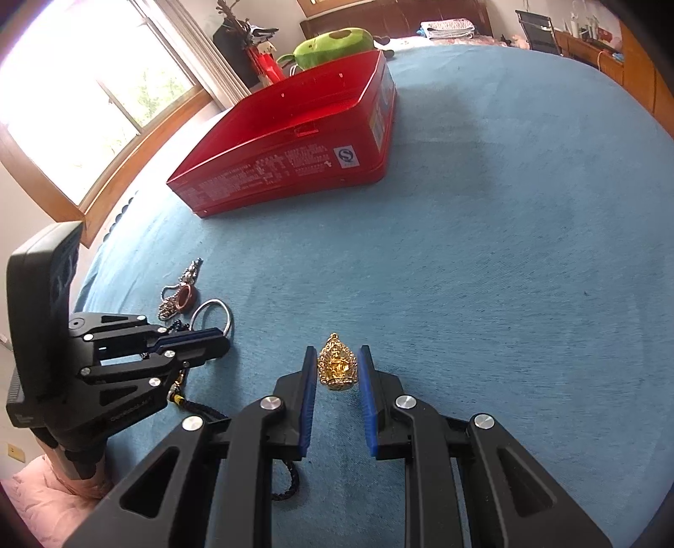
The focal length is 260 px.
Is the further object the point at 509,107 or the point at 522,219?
the point at 509,107

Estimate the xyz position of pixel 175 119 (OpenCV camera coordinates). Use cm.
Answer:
(-112.9, -118.0, 126.0)

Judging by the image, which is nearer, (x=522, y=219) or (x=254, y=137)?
(x=522, y=219)

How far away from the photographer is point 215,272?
0.727 ft

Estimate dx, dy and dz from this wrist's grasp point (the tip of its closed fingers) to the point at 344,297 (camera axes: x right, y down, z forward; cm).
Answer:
(0.4, -3.1, 2.8)

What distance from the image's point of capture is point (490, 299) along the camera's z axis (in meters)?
0.121

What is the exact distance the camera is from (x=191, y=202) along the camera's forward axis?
26.3cm

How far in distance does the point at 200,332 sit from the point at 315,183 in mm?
151

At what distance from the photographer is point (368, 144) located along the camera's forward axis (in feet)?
0.549

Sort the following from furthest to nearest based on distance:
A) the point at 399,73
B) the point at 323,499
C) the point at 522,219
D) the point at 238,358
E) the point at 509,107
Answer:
the point at 399,73
the point at 509,107
the point at 238,358
the point at 522,219
the point at 323,499

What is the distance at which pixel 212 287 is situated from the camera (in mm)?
213

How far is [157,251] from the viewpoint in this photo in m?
0.307

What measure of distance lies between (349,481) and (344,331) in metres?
0.085

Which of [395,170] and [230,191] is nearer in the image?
[395,170]

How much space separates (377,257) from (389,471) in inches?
4.88

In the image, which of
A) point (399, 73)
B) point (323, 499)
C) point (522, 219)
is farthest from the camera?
point (399, 73)

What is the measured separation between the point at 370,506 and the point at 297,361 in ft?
0.308

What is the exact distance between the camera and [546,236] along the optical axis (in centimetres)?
12.0

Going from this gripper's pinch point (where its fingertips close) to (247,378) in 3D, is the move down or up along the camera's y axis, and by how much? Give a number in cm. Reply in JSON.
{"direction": "down", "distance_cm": 2.3}

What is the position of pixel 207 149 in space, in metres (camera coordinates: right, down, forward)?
(-0.181, -0.194, 0.292)

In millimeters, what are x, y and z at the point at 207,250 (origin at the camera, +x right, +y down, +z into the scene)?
(-134, -39, 245)

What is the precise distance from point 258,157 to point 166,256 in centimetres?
19.6

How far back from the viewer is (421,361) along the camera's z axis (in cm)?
12.2

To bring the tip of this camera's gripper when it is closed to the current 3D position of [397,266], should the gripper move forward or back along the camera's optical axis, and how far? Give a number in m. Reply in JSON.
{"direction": "forward", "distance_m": 0.023}

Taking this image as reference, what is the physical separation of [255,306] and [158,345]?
7.9cm

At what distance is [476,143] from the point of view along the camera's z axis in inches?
6.96

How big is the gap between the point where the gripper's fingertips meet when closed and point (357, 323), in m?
0.026
